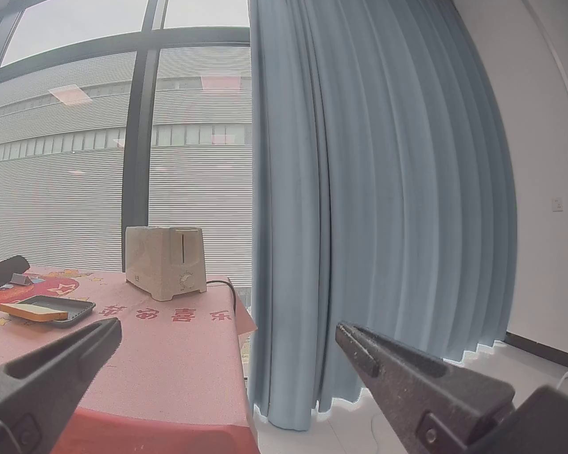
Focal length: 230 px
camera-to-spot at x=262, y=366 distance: 91.9cm
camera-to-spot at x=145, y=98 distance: 88.1cm
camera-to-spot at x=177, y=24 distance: 96.0cm
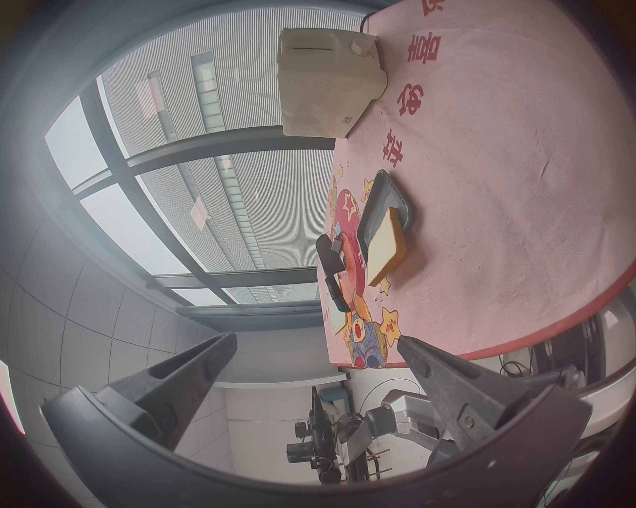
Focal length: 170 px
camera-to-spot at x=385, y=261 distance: 20.3cm
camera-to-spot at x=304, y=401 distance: 287.9cm
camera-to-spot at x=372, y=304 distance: 32.1cm
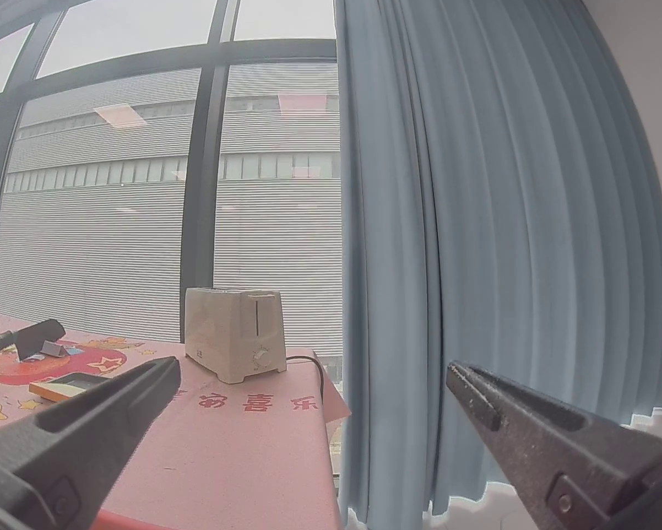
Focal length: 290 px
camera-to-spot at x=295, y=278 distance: 106.0cm
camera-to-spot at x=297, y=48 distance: 110.6cm
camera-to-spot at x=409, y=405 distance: 80.3cm
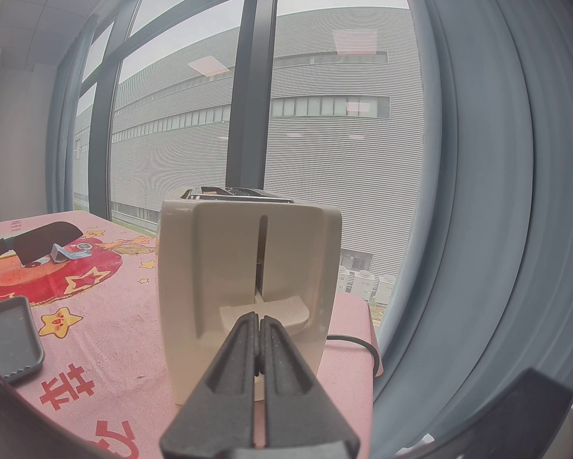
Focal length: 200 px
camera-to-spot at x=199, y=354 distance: 10.2cm
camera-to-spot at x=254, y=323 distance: 8.1cm
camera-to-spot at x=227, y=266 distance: 10.5cm
